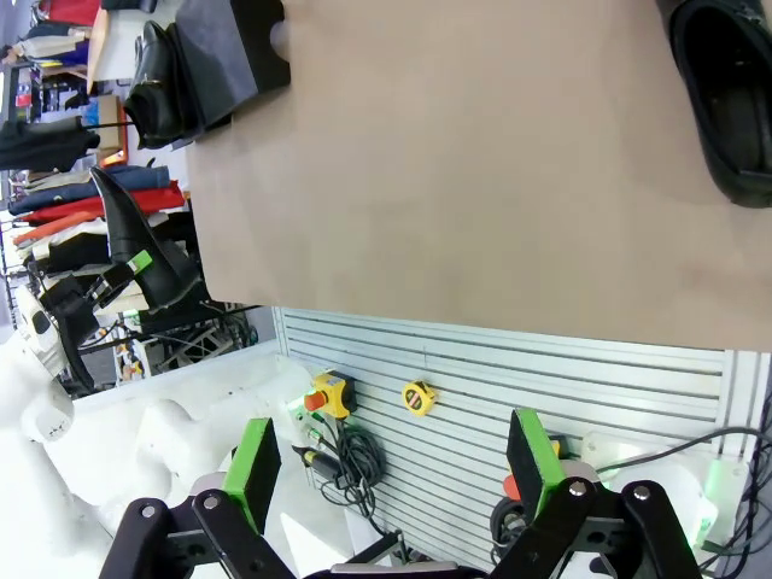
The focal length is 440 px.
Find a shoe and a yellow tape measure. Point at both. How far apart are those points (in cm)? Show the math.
Shoe: at (153, 107), depth ~ 68.2 cm
Yellow tape measure: at (416, 395), depth ~ 76.0 cm
Offset across the image ~ 71.6 cm
Depth offset = 76.0 - 68.2 = 7.8 cm
Total distance = sqrt(offset across the image**2 + depth offset**2) = sqrt(71.6**2 + 7.8**2) = 72.0 cm
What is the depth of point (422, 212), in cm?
50.1
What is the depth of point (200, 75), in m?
0.68
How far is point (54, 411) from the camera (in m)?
0.47
